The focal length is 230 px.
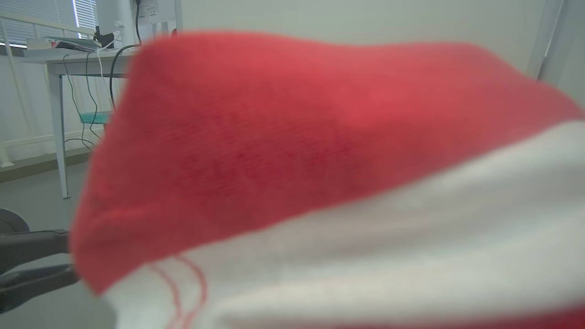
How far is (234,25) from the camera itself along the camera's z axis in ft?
2.049

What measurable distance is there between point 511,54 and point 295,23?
1.697 ft

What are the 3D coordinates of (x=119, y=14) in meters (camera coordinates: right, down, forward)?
(-0.743, -0.647, 0.926)

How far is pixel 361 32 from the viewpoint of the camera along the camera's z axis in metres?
0.551

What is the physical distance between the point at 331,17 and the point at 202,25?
0.376m

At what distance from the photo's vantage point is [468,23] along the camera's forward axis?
48.8cm

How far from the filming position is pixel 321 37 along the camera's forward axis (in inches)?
22.89

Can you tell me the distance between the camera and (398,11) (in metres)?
0.517

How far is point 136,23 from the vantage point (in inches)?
38.28

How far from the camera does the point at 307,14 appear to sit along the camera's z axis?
56.9 cm

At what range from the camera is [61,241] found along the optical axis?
13.5 centimetres

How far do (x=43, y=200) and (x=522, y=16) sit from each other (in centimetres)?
212.8

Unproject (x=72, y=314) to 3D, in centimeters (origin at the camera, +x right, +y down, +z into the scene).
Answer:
(-61.5, 42.3, 59.0)

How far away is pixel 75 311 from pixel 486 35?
1.286 meters

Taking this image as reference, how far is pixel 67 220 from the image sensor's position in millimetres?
1029

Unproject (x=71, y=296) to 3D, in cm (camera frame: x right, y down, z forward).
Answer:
(-66.9, 40.6, 64.5)
